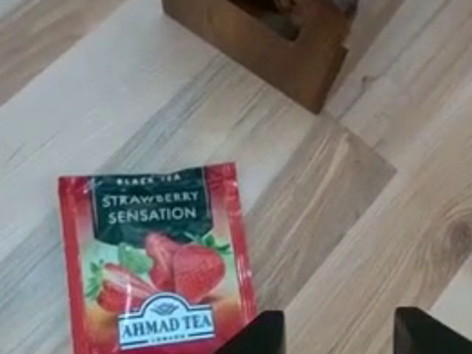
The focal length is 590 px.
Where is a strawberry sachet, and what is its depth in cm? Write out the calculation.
Location: (153, 267)
Edge pixels: (68, 283), (249, 268)
Size in the image = sqrt((249 - 68)^2 + (283 - 268)^2) = 182 px
True size: about 6.3 cm
Depth = focal length * true size / size in the image = 590 * 6.3 / 182 = 20.4 cm
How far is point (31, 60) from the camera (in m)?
0.227
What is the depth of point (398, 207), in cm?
23.5
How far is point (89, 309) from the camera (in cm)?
20.0
